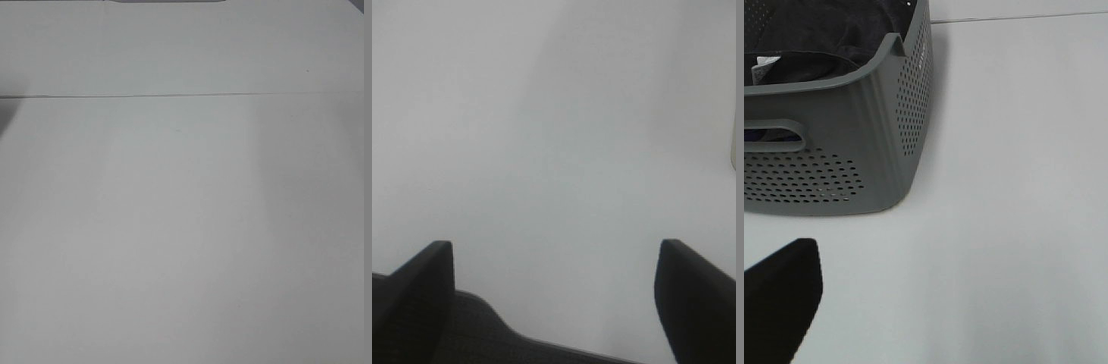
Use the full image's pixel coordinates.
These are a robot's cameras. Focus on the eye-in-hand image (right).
Question: Is the gap between the fingertips and the grey perforated basket at (842, 151) smaller than 0.1 meters?
Options: No | Yes
Answer: No

